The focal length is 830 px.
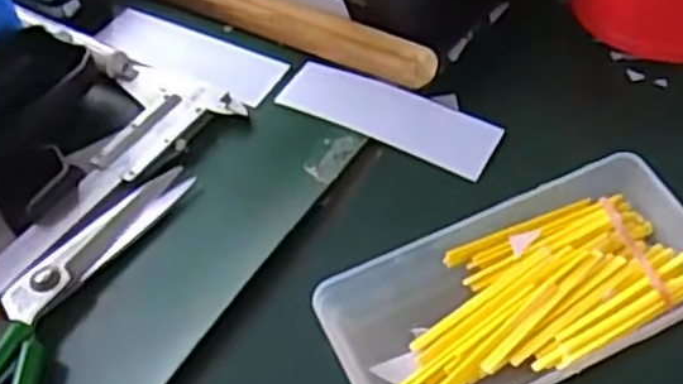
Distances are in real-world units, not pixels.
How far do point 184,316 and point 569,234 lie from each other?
164mm

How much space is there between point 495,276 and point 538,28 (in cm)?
17.0

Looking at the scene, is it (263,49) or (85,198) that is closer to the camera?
(85,198)

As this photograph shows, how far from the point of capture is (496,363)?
312 mm

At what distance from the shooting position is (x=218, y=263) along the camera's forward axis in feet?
1.20

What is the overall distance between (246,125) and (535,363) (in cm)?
18.9

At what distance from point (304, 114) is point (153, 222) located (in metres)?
0.09

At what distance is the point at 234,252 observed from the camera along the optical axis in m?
0.37

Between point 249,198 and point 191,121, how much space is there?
55 millimetres

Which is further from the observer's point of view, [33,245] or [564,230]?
[33,245]

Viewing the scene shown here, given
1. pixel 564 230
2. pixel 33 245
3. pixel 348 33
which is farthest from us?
pixel 348 33

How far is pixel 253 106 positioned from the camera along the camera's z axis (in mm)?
423

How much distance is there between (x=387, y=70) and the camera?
411mm

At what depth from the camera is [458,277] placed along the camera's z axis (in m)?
0.34

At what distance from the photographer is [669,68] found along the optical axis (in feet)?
1.35

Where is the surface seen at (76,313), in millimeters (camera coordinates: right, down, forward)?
(-110, 51, 358)

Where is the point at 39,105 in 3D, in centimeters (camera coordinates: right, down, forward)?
(-14.9, -4.3, 43.3)

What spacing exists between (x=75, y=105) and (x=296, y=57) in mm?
114

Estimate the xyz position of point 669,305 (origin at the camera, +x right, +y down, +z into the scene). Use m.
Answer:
(0.129, 0.045, 0.315)

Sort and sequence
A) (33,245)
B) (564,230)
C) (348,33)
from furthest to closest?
(348,33), (33,245), (564,230)

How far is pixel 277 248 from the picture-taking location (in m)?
0.37

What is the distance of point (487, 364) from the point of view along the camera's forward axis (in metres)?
0.31
